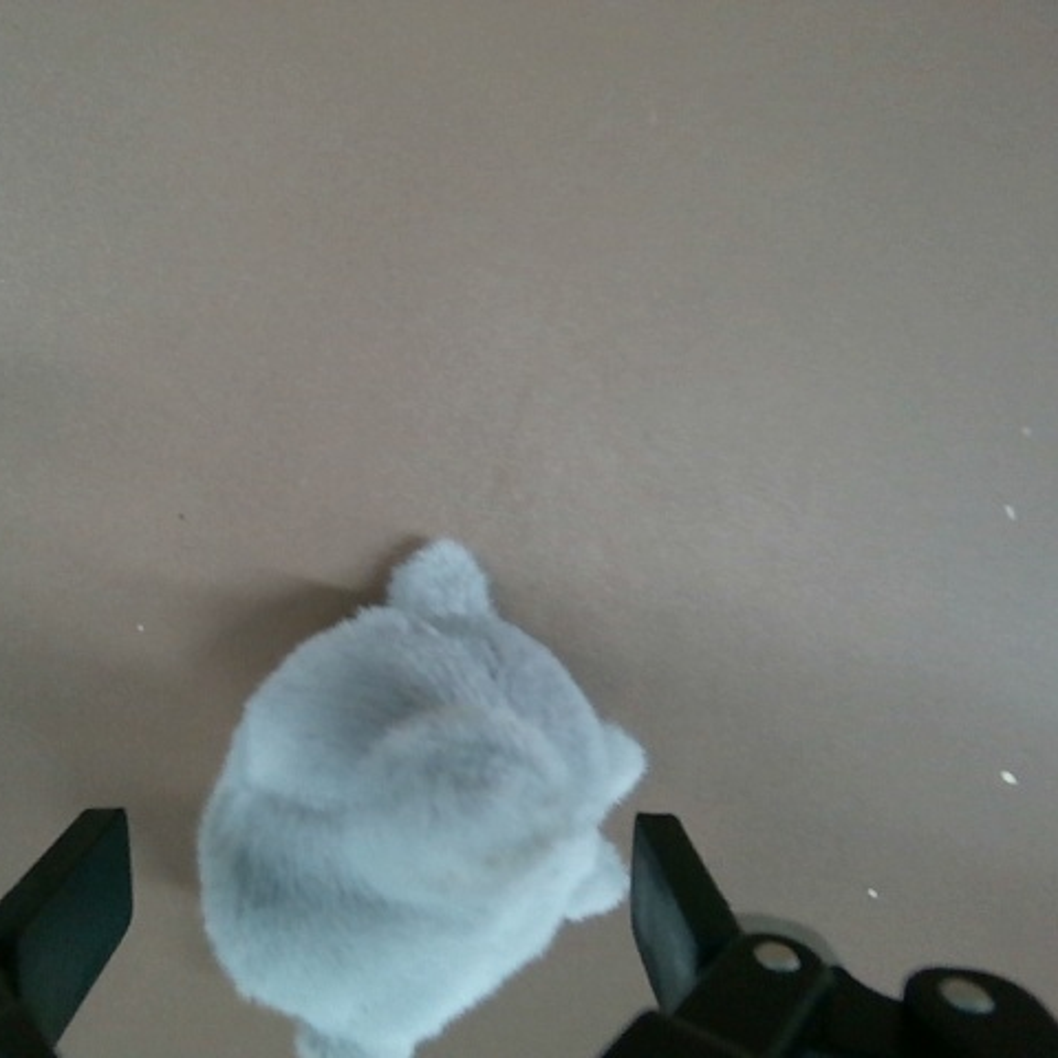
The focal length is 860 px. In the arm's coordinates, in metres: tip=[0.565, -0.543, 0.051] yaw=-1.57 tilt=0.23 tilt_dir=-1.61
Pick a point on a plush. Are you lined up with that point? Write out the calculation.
Plush: pixel (400, 843)
Going straight down, the gripper lands at: (380, 861)
Error right in the picture: about 0.002 m
Error up in the picture: about 0.008 m
Picture right, in the arm's axes = (cos(yaw), sin(yaw)) = (cos(-1.57), sin(-1.57)) = (0.001, -1.000)
Picture up, in the arm's axes = (-sin(yaw), cos(yaw)) = (1.000, 0.001)
Move = error right * picture right + error up * picture up = 0.002 * (0.001, -1.000) + 0.008 * (1.000, 0.001) = (0.008, -0.002) m
Target = tip + move = (0.565, -0.543) + (0.008, -0.002) = (0.573, -0.545) m
Distance to move = sqrt(0.008^2 + (-0.002)^2) = 0.008 m
Lined up (within 0.02 m)? 0.008 < 0.02, so yes
